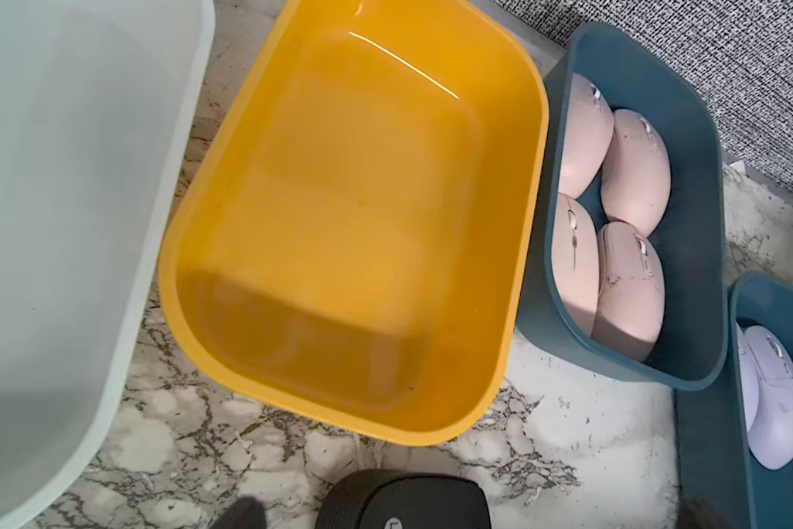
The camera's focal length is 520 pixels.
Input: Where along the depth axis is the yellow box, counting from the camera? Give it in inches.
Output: 12.1 inches.
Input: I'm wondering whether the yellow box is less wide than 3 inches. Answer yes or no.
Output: No.
